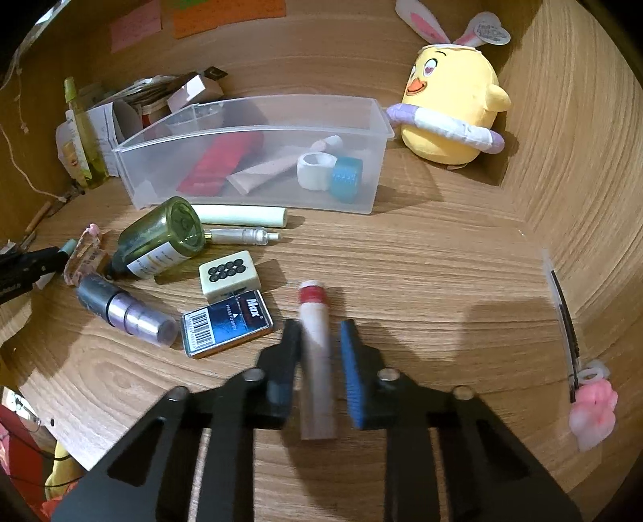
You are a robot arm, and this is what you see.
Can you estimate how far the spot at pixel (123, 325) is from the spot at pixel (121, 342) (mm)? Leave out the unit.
22

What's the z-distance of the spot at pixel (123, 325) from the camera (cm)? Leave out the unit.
11.0

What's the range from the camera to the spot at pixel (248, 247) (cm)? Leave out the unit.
17.7

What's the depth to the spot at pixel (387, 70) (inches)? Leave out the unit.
11.5

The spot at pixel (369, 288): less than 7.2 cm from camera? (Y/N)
N

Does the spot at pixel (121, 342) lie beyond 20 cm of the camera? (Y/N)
N

